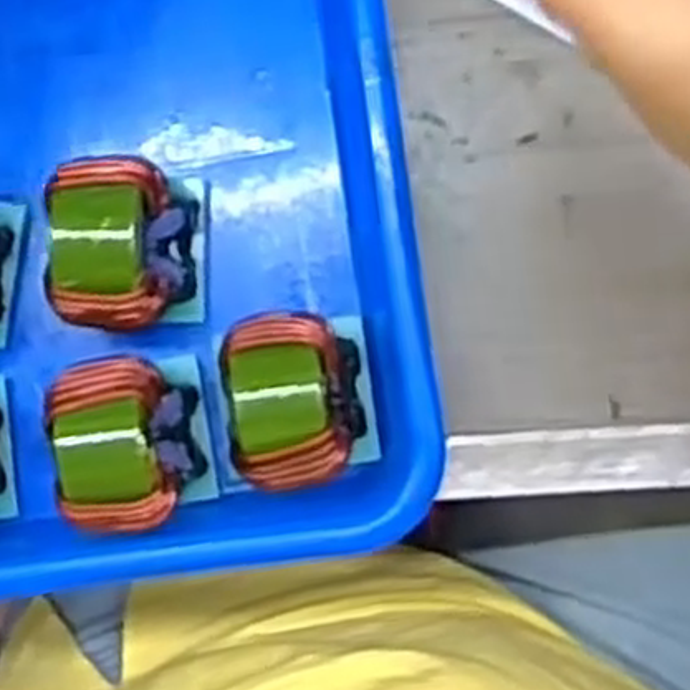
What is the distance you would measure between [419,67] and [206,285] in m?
0.093

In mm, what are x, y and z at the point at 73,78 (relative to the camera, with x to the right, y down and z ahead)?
(-87, -85, 405)

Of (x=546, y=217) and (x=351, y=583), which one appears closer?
(x=546, y=217)

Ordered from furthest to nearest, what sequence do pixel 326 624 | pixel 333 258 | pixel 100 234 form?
pixel 326 624
pixel 333 258
pixel 100 234

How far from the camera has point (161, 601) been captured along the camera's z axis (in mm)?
502

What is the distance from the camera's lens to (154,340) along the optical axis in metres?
0.386

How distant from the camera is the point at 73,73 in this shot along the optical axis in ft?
1.328

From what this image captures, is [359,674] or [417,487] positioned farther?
[359,674]

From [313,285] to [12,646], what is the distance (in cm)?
25.0

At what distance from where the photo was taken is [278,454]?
13.69 inches

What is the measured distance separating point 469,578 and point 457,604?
2.8 cm

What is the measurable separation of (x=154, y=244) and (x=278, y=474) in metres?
0.078

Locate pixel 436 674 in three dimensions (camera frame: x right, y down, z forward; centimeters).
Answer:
(3.0, 10.8, 41.0)

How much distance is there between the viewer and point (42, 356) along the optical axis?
394 millimetres

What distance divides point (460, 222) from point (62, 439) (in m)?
0.139

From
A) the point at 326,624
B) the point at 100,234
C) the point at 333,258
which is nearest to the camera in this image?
the point at 100,234

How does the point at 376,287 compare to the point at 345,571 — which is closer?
the point at 376,287

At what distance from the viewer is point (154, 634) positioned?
49.7 centimetres

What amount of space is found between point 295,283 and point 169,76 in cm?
7.9

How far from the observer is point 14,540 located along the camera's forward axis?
0.390m

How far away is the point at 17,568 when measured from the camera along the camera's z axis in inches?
15.33

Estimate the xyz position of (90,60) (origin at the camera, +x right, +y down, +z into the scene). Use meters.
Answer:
(-0.082, -0.091, 0.405)

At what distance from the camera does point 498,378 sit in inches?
15.67
